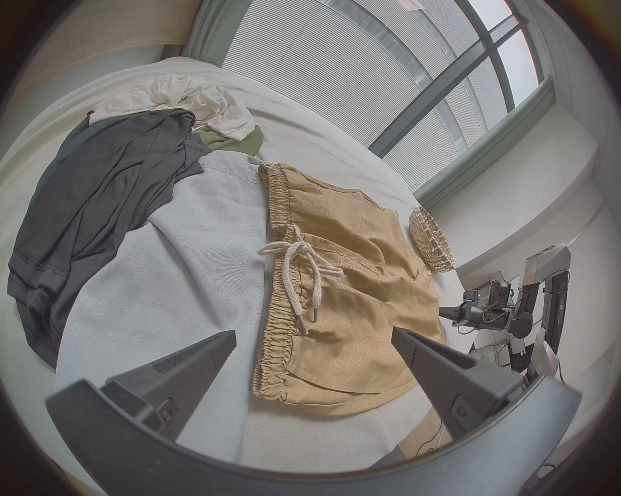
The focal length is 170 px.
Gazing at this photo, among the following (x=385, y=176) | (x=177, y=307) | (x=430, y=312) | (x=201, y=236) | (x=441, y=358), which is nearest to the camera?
(x=441, y=358)

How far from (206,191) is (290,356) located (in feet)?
0.647

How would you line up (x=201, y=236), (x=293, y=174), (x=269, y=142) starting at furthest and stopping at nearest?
1. (x=269, y=142)
2. (x=293, y=174)
3. (x=201, y=236)

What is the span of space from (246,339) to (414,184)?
2.017m

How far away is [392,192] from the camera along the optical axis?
73.1cm

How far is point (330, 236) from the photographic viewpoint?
0.247 metres

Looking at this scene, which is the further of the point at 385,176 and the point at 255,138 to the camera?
the point at 385,176

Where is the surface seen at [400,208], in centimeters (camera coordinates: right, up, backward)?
(40.1, 18.0, -68.2)

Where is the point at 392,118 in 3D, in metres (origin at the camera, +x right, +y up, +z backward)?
(0.683, 1.081, -1.093)

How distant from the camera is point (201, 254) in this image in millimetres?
134

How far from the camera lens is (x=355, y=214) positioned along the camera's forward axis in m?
0.355

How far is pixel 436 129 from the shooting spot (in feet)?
3.416

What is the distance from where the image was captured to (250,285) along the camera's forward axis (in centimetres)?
16.2

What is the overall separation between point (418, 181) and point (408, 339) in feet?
6.493

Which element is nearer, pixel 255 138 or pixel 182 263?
pixel 182 263

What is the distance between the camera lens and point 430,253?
18.48 inches

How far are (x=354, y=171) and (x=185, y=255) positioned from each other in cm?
57.7

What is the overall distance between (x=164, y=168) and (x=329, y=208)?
0.221 m

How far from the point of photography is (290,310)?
160 mm

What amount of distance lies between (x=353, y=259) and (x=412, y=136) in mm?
1539

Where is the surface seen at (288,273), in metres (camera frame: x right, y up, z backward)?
(-0.023, -0.027, -0.178)

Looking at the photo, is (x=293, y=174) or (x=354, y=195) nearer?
(x=293, y=174)

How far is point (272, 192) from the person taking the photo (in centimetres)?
22.8
